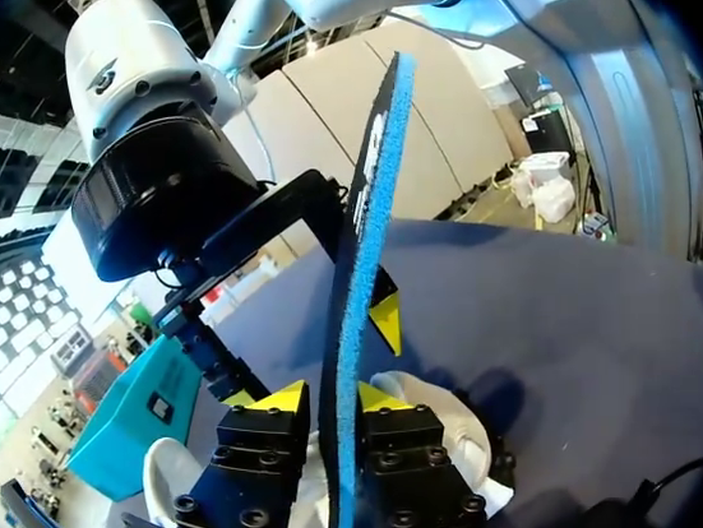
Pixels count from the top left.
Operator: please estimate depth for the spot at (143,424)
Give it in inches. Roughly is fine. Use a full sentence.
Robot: From where the picture was taken, the spot at (143,424) is about 11 in away.
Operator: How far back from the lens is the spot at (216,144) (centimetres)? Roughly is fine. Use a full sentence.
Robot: Relative to the camera, the spot at (216,144) sits at a depth of 8 cm.
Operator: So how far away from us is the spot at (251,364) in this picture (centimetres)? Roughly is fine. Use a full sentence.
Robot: Relative to the camera, the spot at (251,364) sits at a depth of 47 cm.
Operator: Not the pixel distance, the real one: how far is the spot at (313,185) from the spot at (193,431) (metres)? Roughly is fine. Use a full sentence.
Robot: The straight-line distance between the spot at (313,185) and the spot at (193,431) is 0.49 m.
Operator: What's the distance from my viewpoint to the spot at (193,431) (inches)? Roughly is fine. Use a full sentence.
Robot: Measured from the camera, the spot at (193,431) is 14 in away.
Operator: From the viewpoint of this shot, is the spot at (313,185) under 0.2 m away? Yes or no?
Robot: Yes
